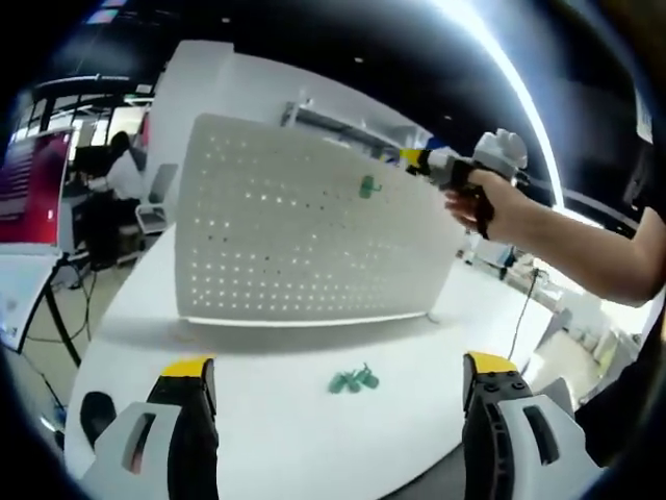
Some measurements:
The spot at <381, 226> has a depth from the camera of 454 millimeters.
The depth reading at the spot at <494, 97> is 1713 millimeters.
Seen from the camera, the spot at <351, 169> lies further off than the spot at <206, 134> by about 122 millimeters.
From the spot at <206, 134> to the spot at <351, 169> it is 254 millimeters.
